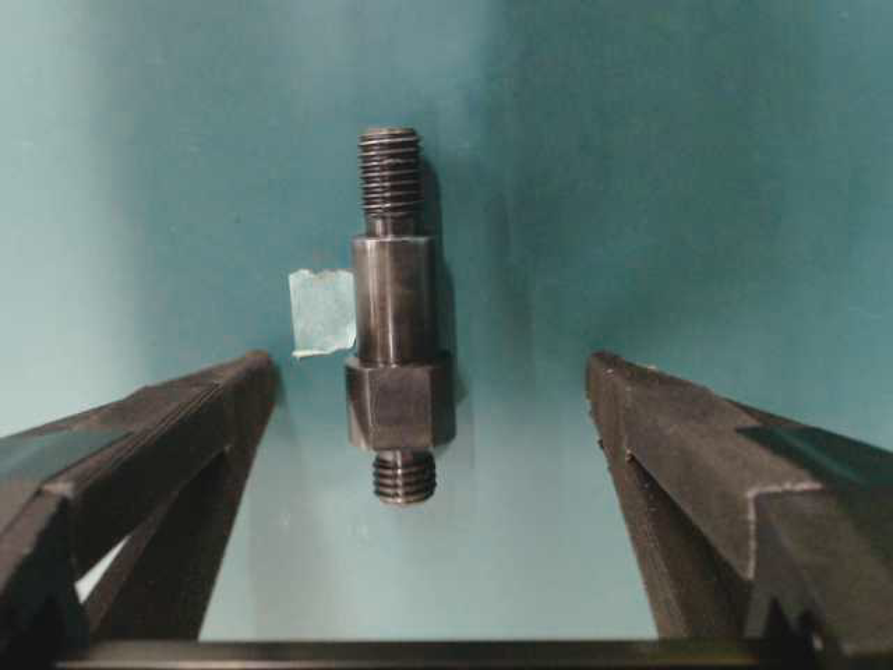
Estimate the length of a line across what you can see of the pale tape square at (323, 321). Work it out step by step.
True span: about 1.5 cm
Edge pixels: (320, 270), (325, 355)
Span in pixels = sqrt((325 - 320)^2 + (355 - 270)^2) = 85 px
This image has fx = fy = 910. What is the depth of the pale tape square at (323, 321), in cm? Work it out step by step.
Distance from the camera = focal length * true span / span in pixels = 910 * 1.5 / 85 = 16.1 cm
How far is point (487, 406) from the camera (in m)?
0.169
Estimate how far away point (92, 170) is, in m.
0.154
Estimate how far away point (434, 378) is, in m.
0.148
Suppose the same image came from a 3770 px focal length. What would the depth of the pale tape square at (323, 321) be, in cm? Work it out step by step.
Distance from the camera = focal length * true span / span in pixels = 3770 * 1.5 / 85 = 66.5 cm
